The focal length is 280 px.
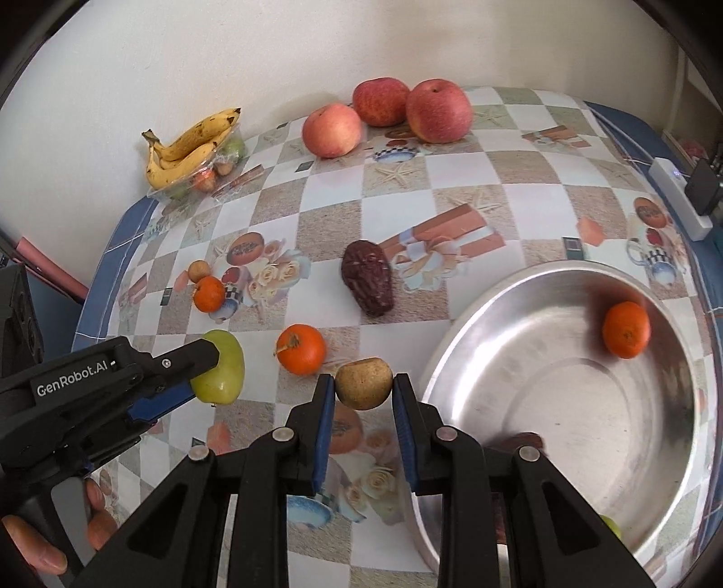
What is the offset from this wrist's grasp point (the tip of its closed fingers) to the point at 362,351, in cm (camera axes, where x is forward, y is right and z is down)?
(7.6, 0.1, -0.6)

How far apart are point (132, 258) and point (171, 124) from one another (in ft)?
0.92

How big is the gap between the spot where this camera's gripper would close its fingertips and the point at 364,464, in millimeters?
81

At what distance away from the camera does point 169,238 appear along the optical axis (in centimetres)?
35.9

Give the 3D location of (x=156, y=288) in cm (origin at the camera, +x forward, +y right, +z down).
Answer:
(31.8, -29.0, -3.1)

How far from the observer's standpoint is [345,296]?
0.23 metres

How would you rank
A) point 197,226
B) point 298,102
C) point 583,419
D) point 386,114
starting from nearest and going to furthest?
point 583,419, point 386,114, point 197,226, point 298,102

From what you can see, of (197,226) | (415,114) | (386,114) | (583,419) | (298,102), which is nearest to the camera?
(583,419)

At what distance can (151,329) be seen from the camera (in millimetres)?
292

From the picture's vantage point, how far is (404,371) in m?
0.19

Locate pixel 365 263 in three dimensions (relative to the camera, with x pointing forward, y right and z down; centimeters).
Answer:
(19.5, 0.4, -3.3)

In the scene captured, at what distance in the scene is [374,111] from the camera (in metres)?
0.29

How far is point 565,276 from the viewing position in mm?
150

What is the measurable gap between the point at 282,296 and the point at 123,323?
318mm

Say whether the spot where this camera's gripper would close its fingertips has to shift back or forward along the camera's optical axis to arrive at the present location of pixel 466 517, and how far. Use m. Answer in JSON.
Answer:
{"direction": "back", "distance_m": 0.084}

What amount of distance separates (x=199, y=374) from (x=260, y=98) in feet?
1.54

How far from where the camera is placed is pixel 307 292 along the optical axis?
239 mm

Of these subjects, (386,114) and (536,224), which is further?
(386,114)

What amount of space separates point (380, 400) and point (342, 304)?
11.8 centimetres

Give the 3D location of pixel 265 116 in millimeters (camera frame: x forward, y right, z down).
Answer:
(387, -168, -349)

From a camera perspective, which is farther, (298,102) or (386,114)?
(298,102)

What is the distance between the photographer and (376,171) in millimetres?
270

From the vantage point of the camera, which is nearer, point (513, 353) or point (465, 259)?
point (513, 353)

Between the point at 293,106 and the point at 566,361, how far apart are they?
1.699ft

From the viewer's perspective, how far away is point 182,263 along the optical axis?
0.32m

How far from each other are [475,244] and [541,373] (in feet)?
0.37

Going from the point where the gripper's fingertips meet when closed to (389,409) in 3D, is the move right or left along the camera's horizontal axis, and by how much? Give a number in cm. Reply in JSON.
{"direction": "right", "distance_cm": 1.9}
